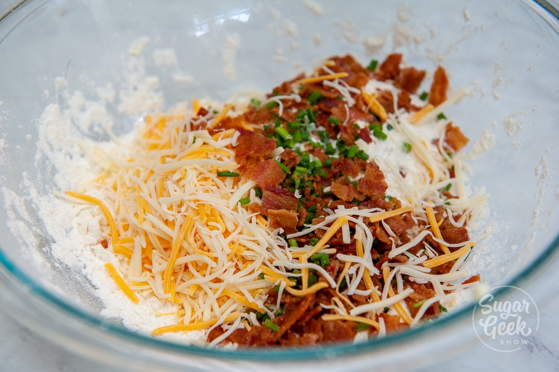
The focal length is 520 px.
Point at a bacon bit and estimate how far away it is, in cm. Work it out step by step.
Pixel: (264, 173)
Endpoints: (239, 169), (285, 176)
Size in the image = sqrt((285 - 239)^2 + (176 - 169)^2) = 47 px
True size ≈ 2.0 cm
Distance = focal length * true size / size in the image = 520 * 2.0 / 47 = 22.1 cm
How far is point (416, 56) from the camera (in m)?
0.300
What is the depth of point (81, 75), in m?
0.264
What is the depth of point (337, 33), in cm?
30.9
